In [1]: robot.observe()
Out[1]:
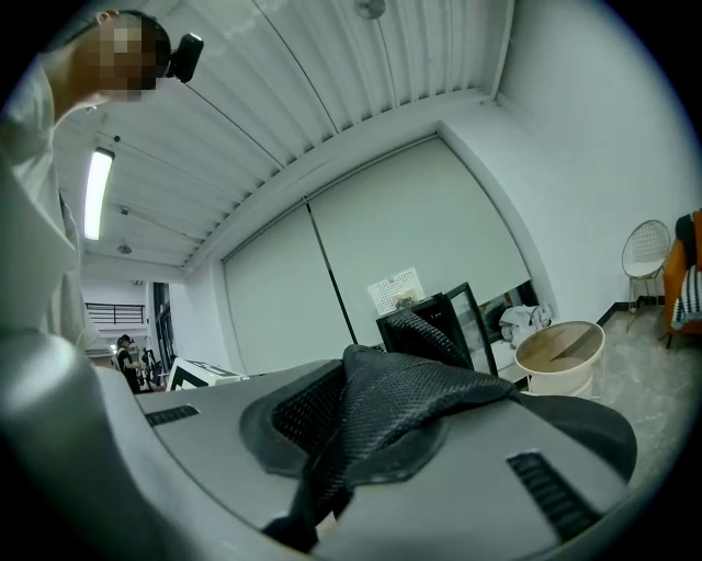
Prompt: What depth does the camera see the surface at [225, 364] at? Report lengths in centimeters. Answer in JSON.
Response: {"answer_cm": 186}

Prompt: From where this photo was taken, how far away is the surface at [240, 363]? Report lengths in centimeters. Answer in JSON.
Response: {"answer_cm": 196}

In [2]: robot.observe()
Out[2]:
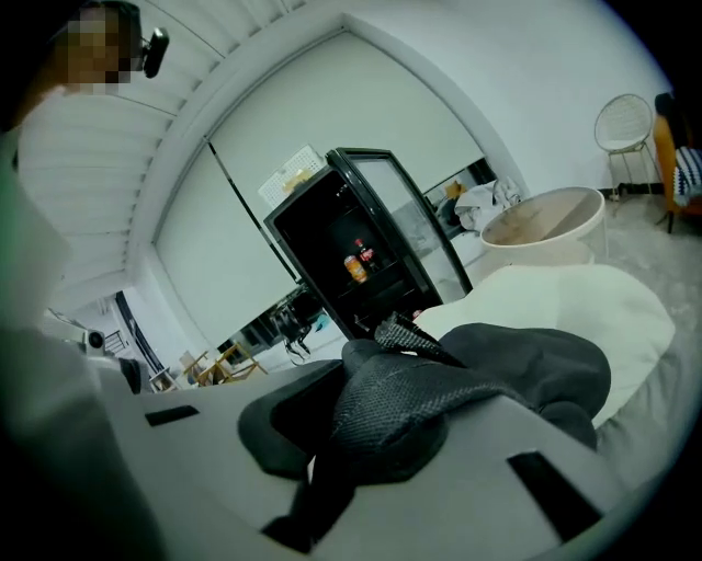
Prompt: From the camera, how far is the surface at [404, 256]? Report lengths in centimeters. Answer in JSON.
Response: {"answer_cm": 52}

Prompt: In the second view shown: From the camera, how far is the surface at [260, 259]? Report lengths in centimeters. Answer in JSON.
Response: {"answer_cm": 131}

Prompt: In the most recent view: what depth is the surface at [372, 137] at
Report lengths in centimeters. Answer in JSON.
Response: {"answer_cm": 94}

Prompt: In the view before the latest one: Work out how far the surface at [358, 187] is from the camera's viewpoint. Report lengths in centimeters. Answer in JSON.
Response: {"answer_cm": 167}

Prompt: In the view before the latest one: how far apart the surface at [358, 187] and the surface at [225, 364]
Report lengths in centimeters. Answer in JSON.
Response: {"answer_cm": 286}

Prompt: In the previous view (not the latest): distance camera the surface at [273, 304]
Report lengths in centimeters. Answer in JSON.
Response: {"answer_cm": 188}

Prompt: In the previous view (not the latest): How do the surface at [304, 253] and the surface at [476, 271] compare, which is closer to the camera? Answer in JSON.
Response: {"answer": "surface at [476, 271]"}

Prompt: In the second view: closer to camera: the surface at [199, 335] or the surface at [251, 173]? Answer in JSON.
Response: {"answer": "surface at [251, 173]"}

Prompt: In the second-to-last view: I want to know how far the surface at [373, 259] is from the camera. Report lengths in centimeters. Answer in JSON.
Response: {"answer_cm": 154}

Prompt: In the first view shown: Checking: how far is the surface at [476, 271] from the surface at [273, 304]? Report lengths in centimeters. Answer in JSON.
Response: {"answer_cm": 213}

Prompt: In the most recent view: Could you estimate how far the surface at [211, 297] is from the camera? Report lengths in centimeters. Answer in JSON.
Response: {"answer_cm": 154}

